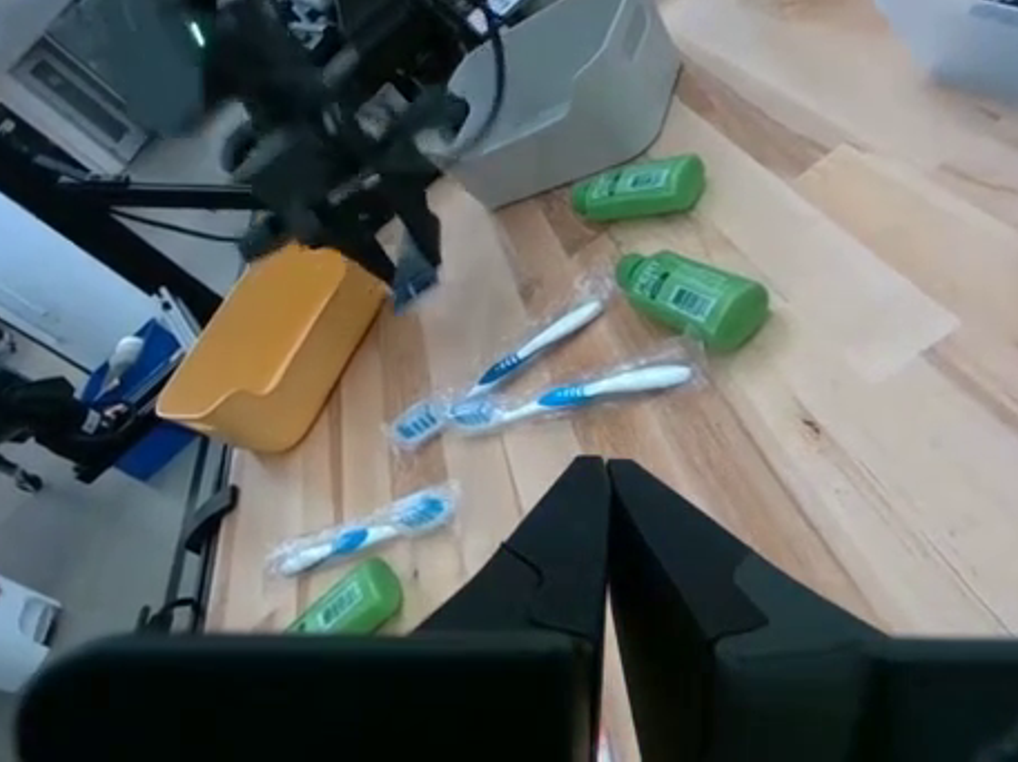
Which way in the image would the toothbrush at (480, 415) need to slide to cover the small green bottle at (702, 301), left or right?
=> right
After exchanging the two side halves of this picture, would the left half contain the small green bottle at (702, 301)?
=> yes
